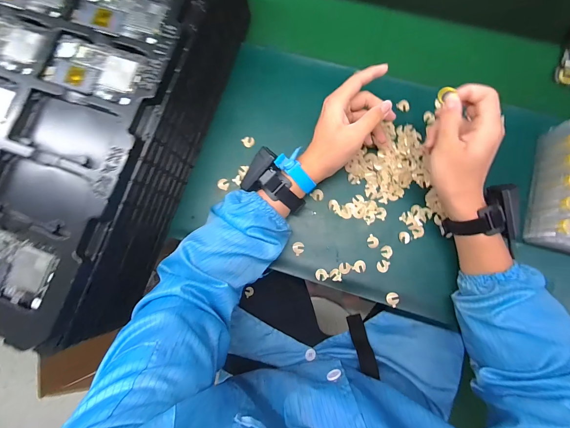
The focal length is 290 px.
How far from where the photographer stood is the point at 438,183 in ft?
1.17

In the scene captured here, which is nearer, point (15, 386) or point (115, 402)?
point (115, 402)

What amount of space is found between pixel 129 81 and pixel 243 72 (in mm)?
192

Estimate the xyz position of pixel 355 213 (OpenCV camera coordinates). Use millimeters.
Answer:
(111, -2, 444)

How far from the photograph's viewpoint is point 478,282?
1.191ft

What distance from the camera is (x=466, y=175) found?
1.086 ft

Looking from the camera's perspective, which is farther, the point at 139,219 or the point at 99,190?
the point at 139,219

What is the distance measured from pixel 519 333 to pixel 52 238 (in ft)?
1.82

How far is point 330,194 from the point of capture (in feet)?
1.48

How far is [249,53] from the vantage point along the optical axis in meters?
0.48

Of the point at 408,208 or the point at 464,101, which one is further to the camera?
the point at 408,208

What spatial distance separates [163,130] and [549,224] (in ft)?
1.72

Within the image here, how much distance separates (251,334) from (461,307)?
1.197ft

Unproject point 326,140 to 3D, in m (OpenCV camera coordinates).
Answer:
(0.055, -0.097, 0.372)

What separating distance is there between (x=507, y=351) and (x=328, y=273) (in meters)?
0.23

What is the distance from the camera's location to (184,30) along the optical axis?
13.82 inches

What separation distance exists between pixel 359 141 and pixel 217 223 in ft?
0.71

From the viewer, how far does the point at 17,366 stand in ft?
3.86

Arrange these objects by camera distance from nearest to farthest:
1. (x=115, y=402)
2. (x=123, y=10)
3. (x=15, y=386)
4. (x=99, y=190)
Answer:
1. (x=115, y=402)
2. (x=99, y=190)
3. (x=123, y=10)
4. (x=15, y=386)

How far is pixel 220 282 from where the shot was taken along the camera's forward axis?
0.38 m

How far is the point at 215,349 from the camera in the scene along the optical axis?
35.3cm

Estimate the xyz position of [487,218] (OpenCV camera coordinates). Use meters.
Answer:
(0.247, 0.005, 0.344)

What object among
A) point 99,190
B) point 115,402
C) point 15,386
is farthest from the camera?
point 15,386
